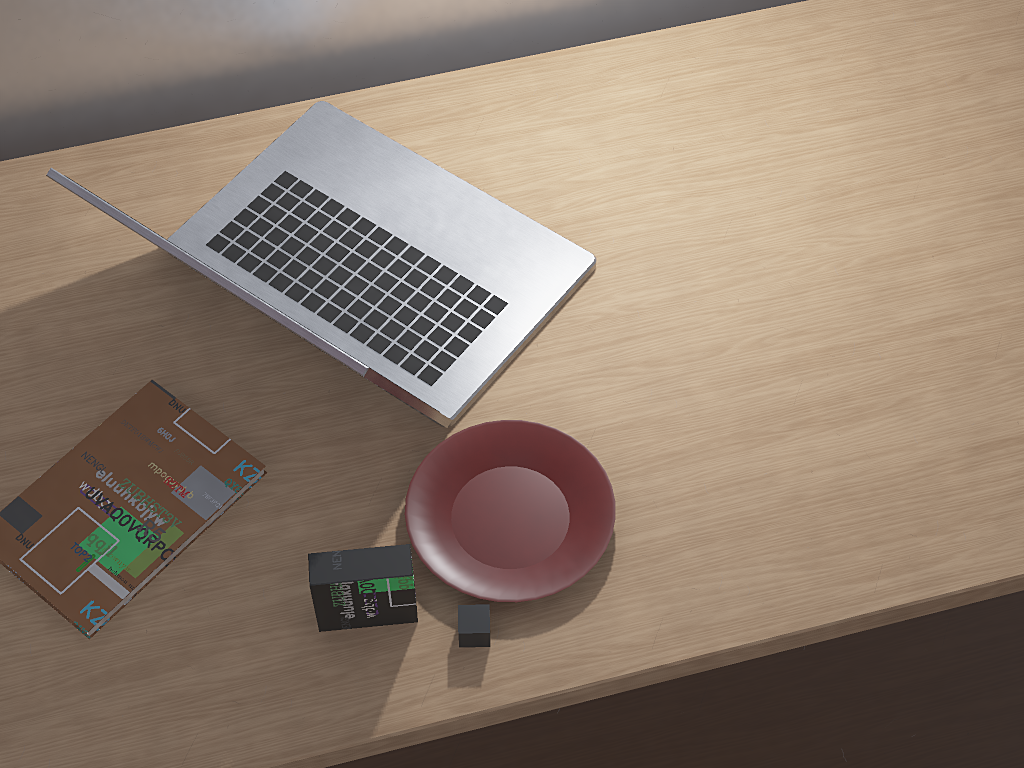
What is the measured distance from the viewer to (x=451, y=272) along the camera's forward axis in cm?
161.5

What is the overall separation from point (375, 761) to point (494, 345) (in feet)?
2.90

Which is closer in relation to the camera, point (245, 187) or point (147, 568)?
point (147, 568)

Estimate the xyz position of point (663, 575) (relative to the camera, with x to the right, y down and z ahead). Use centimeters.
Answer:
(12.3, 15.6, 145.4)

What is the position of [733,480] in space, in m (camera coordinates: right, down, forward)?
(0.187, 0.081, 1.504)

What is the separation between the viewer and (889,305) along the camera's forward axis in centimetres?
160.7

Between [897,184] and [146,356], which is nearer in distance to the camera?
[146,356]

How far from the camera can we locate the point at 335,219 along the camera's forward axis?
5.420 ft

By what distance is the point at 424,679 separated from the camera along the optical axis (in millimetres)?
1403

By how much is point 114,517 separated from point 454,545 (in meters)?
0.28

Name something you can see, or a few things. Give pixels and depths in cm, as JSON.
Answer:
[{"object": "book", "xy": [122, 507], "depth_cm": 148.0}, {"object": "laptop", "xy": [377, 259], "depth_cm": 162.4}]

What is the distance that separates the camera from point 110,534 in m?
1.47

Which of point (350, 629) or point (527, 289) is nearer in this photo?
point (350, 629)

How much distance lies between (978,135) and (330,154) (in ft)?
2.04

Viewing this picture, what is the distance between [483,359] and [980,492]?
437 millimetres

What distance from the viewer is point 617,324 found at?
159.7 cm

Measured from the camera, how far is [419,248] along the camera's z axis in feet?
5.36

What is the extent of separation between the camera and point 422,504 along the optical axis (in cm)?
147.7
